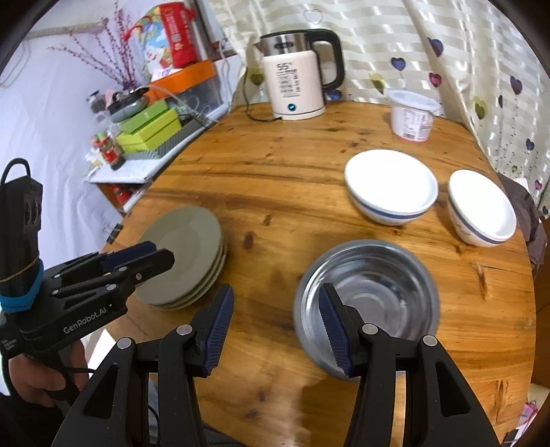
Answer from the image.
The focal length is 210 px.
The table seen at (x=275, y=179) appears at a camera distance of 33.5 centimeters.
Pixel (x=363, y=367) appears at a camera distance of 6.2 centimeters.
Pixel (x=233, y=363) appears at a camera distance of 17.9 centimeters.
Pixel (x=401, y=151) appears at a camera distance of 32.4 centimeters.
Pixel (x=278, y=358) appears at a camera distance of 17.5 centimeters.
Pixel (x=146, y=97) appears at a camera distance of 49.5 centimeters.
